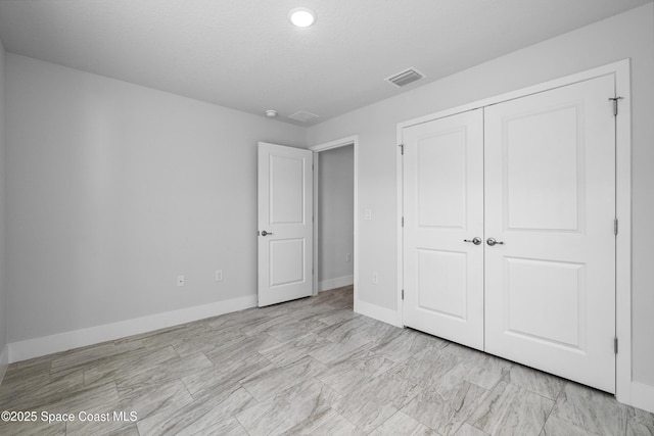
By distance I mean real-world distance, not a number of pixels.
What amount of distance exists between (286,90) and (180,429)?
291 cm

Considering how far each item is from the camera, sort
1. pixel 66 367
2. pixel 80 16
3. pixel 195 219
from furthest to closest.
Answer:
pixel 195 219 > pixel 66 367 > pixel 80 16

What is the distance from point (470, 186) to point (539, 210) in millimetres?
542

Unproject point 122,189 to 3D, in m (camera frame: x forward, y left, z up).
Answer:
(2.83, 2.01, 0.28)

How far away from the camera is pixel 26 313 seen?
7.88ft

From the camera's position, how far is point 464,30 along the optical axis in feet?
6.67

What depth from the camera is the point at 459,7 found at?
1.82 meters

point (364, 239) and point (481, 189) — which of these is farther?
point (364, 239)

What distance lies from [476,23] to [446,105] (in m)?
0.80

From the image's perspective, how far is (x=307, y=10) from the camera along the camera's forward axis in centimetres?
183

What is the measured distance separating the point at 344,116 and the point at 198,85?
1722 millimetres

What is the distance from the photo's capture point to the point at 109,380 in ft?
6.89

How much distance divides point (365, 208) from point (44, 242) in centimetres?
305

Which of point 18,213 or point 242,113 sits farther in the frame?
point 242,113

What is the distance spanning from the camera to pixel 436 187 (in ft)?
9.09

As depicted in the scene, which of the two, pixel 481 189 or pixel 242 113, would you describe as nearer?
pixel 481 189

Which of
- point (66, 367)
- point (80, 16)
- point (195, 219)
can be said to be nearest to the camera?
point (80, 16)

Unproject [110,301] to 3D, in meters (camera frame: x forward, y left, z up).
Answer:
(2.78, 2.08, -0.81)

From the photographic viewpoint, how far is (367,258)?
343cm

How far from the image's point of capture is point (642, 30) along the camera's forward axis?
179cm

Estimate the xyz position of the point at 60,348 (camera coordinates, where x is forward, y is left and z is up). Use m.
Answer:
(2.53, 2.33, -1.14)

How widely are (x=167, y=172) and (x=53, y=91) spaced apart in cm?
107

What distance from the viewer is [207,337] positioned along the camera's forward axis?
2.83 metres
